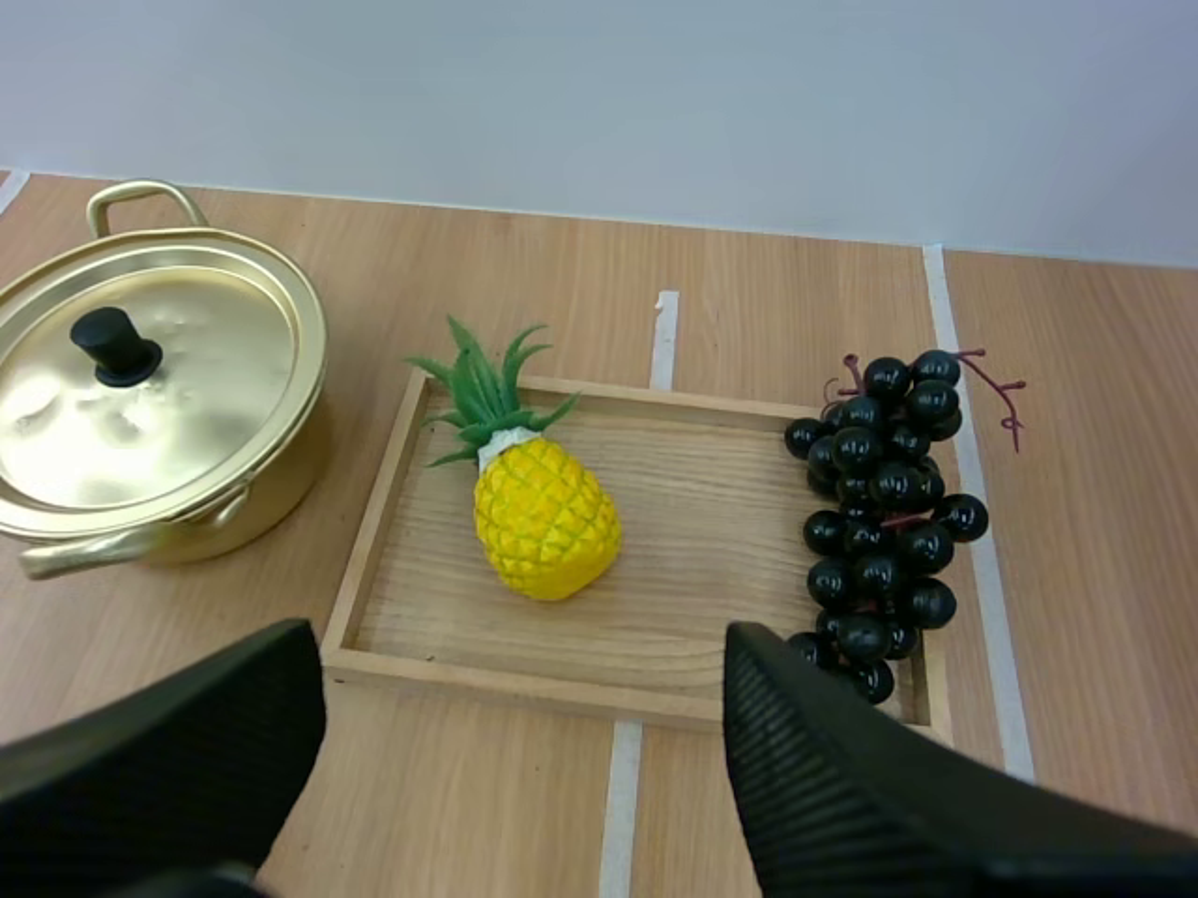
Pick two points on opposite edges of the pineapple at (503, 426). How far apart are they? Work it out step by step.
Actual size ~ 12.3 cm
Edge pixels: (473, 334), (561, 599)
Size in the image = sqrt((561 - 473)**2 + (599 - 334)**2) = 279 px
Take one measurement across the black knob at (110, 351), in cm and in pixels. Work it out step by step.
Actual size ~ 2.3 cm
Edge pixels: (96, 366), (134, 327)
Size in the image = sqrt((134 - 96)**2 + (366 - 327)**2) = 54 px
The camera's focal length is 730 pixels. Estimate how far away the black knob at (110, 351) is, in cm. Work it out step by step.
Depth = focal length * actual size / size in the image = 730 * 2.3 / 54 = 31.1 cm
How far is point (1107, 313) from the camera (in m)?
0.43
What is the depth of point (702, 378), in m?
0.41
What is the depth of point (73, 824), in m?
0.07
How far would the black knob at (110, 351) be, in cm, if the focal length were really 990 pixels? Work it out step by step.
Depth = focal length * actual size / size in the image = 990 * 2.3 / 54 = 42.2 cm
